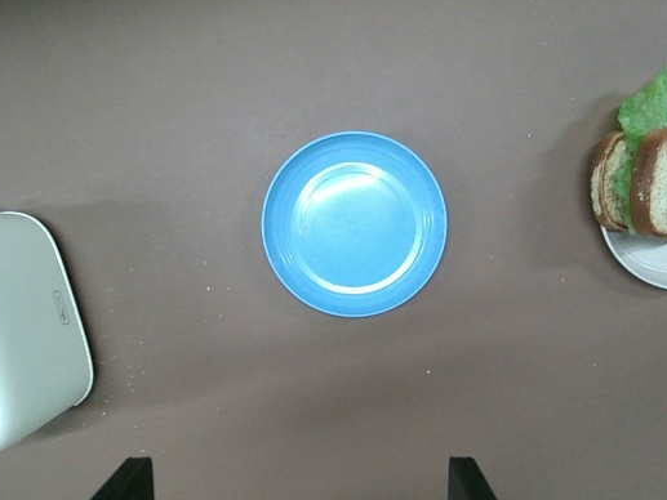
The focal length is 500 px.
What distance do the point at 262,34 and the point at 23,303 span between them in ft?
1.204

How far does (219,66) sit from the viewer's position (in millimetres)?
552

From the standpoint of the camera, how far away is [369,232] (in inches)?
21.71

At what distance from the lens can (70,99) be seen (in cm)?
55.8

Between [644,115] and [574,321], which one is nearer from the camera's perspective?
[644,115]

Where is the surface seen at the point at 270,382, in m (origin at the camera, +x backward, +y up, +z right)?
(-0.574, -0.154, -0.073)

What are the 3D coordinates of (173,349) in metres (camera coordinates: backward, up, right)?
(-0.573, -0.116, -0.186)

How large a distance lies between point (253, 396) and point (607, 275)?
0.427 meters

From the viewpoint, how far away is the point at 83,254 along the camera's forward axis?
56.8 centimetres

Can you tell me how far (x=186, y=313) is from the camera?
1.872 feet

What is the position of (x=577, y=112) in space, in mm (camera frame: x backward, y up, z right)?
(-548, 149, 265)

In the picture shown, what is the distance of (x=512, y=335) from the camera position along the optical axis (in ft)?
1.854

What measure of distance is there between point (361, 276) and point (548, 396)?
261 millimetres

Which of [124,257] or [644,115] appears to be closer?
[644,115]

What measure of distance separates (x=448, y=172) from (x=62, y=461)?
568mm

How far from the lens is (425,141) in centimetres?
55.3

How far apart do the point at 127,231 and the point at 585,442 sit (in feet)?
1.918

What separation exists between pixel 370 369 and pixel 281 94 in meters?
0.323

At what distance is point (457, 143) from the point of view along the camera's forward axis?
55.3 centimetres

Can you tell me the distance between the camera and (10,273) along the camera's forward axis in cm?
46.8
